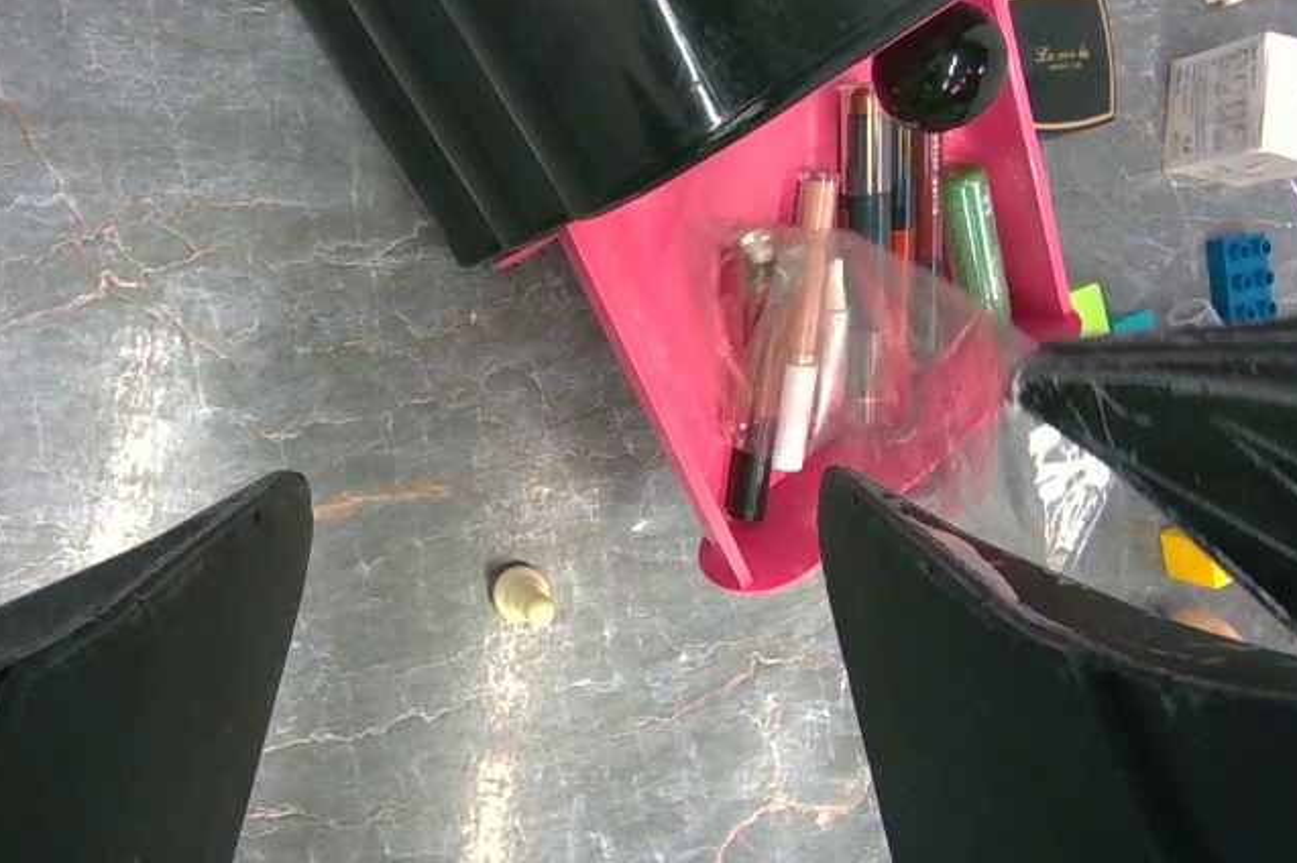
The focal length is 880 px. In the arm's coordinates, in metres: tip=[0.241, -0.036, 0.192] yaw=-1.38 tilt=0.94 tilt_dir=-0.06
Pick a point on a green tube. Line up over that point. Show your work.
Green tube: pixel (974, 247)
Going straight down, the gripper lands at: (408, 435)
Error right in the image ≈ 0.199 m
Error up in the image ≈ 0.067 m
Image right, in the arm's axes = (cos(yaw), sin(yaw)) = (cos(-1.38), sin(-1.38)) = (0.190, -0.982)
Image up, in the arm's axes = (-sin(yaw), cos(yaw)) = (0.982, 0.190)
Move = error right × image right + error up × image up = 0.199 × (0.190, -0.982) + 0.067 × (0.982, 0.190) = (0.104, -0.183) m
Goal = tip + move = (0.241, -0.036) + (0.104, -0.183) = (0.345, -0.219) m
Distance to move = √(0.104² + (-0.183)²) = 0.210 m
Lined up before the move (within 0.02 m)? 0.210 ≥ 0.02, so no
